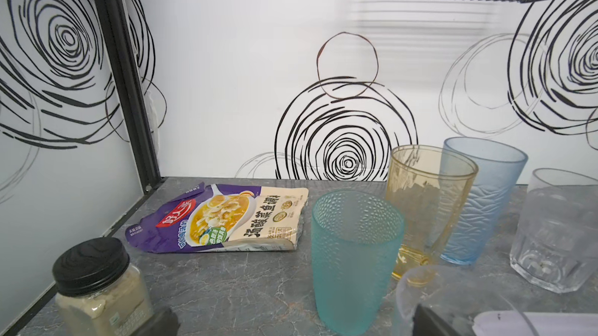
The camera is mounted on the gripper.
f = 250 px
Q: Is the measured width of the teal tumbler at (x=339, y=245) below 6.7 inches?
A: yes
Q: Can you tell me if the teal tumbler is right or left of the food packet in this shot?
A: right
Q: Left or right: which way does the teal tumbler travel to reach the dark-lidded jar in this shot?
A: left
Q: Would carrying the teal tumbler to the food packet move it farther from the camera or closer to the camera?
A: farther
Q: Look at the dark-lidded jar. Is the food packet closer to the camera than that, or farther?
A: farther
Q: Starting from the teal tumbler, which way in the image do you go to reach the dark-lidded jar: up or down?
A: down
